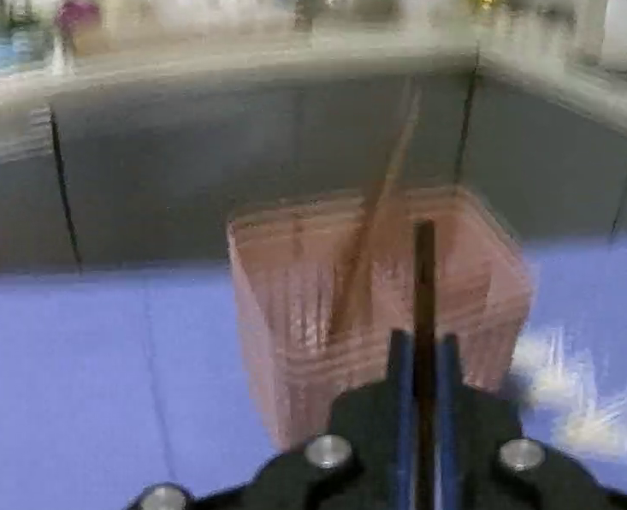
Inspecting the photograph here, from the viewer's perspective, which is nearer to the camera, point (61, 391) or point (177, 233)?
point (61, 391)

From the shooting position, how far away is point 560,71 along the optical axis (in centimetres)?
77.3

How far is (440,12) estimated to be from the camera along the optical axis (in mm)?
1002

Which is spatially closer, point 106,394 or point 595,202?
point 106,394

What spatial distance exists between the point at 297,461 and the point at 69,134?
685 millimetres

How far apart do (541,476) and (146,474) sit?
0.277m

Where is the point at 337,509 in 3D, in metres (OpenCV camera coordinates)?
(0.002, 0.041, 0.078)

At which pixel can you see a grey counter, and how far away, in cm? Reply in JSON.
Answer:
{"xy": [243, 64], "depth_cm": 72.6}

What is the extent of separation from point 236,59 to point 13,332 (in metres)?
0.496

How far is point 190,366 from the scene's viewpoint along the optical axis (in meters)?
0.370

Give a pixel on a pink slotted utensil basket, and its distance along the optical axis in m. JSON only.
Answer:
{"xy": [380, 304], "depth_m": 0.306}

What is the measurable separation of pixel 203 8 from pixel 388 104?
0.368 meters

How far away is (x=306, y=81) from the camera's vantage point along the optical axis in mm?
798

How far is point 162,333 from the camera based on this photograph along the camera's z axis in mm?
398

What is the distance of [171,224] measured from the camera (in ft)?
2.628

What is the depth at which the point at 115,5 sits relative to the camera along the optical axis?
3.085ft

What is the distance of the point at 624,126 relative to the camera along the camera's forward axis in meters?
0.681

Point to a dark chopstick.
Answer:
(424,287)

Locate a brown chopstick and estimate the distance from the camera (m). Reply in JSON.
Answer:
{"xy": [380, 210], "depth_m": 0.302}

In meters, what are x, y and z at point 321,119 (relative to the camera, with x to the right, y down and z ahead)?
(0.009, -0.220, 0.846)

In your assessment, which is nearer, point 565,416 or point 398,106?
point 565,416
